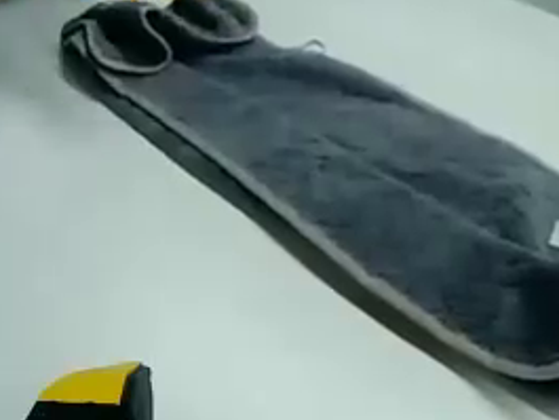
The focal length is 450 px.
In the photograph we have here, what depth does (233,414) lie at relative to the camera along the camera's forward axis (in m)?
0.17

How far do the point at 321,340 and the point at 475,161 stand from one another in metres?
0.19

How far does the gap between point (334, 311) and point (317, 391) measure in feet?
0.15

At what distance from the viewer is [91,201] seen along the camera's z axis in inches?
10.41

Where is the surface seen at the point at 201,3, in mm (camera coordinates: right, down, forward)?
(-89, -205, 418)

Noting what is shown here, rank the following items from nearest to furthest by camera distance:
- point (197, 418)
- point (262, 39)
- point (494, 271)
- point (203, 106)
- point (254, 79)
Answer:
point (197, 418), point (494, 271), point (203, 106), point (254, 79), point (262, 39)

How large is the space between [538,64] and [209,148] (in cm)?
48.4

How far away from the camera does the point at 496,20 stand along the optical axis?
2.207 ft

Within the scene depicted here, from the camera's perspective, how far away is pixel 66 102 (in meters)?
0.36

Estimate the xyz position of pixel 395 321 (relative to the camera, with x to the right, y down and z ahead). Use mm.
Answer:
(55, 55, 208)

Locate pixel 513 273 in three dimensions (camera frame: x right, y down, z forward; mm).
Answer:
(119, 35, 206)

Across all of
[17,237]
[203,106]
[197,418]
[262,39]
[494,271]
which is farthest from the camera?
[262,39]

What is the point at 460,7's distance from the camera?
0.71m

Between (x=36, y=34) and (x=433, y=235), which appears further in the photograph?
(x=36, y=34)

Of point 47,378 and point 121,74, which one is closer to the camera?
point 47,378

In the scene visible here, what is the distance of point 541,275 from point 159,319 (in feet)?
0.61

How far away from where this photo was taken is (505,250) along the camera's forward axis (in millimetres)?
219

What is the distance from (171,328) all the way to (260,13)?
47.3 cm

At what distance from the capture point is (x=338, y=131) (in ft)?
1.06

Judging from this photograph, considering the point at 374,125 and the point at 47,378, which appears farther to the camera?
the point at 374,125

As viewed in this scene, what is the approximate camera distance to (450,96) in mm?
403

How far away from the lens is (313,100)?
0.36 metres

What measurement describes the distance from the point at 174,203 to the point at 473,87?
335 millimetres
